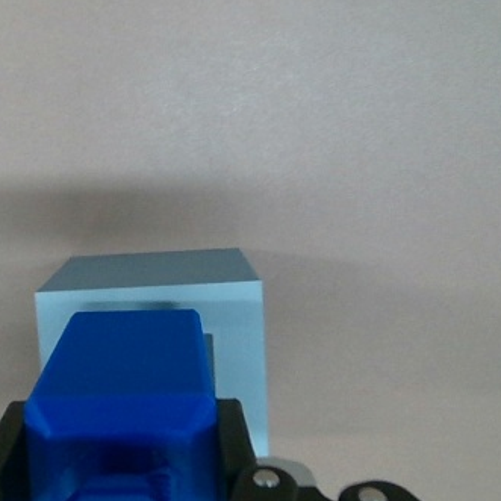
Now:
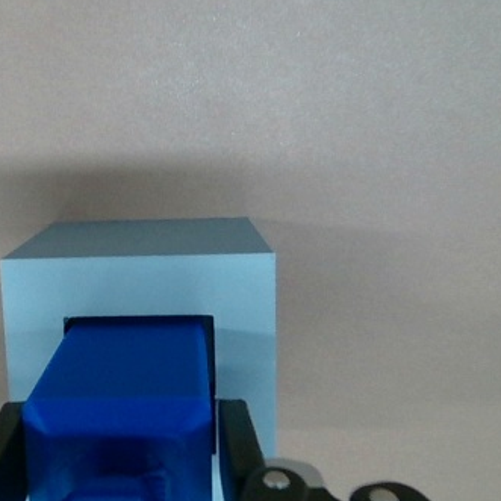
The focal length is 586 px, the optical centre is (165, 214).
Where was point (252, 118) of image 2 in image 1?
[248, 146]
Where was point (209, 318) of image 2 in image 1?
[208, 334]
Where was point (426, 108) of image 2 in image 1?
[411, 140]
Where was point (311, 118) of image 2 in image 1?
[303, 147]
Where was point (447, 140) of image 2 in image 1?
[430, 170]
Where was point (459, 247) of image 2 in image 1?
[440, 270]
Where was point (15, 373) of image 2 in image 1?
hidden
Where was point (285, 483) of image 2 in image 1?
on the gripper
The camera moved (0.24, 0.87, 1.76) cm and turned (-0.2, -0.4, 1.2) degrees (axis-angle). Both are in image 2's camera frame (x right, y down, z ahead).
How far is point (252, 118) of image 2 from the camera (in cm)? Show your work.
Match in image 1: (248, 146)
Lens distortion: small
With the camera's turn undone = (248, 146) rotated by (0.2, 0.4, -1.2) degrees = (251, 142)
Shift in y = 142 − 118 = 24 px
Pixels from centre = 142 − 214 = -72 px
Depth = (focal length × move down − pixels from centre × move ahead) / shift = (586 × 0.87 − (-72) × 1.76) / 24 = (509.82 − (-126.72)) / 24 = 636.54 / 24 = 26.5 cm
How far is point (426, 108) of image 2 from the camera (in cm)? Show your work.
Match in image 1: (411, 140)
Lens distortion: small
With the camera's turn undone = (411, 140) rotated by (0.2, 0.4, -1.2) degrees = (414, 133)
Shift in y = 133 − 108 = 25 px
Pixels from centre = 133 − 214 = -81 px
Depth = (focal length × move down − pixels from centre × move ahead) / shift = (586 × 0.87 − (-81) × 1.76) / 25 = (509.82 − (-142.56)) / 25 = 652.38 / 25 = 26.1 cm
